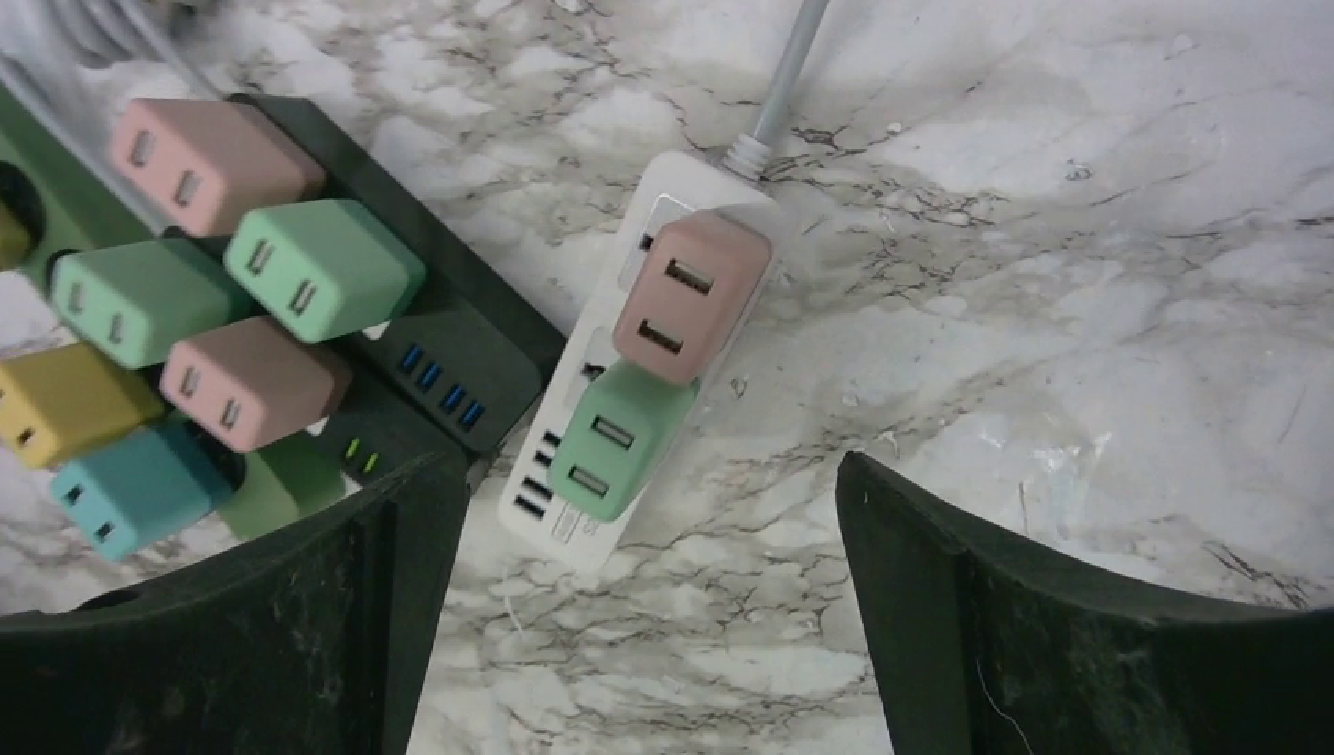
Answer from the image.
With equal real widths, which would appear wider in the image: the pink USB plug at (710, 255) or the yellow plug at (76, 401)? the pink USB plug
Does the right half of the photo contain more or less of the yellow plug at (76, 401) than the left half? less
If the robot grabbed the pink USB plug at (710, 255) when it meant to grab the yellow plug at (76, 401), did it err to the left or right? right
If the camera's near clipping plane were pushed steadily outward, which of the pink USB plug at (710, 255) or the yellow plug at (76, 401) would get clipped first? the pink USB plug
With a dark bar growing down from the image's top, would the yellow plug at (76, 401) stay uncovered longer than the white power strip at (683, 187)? yes
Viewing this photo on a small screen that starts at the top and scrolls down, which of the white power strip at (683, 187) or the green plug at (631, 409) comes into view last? the green plug
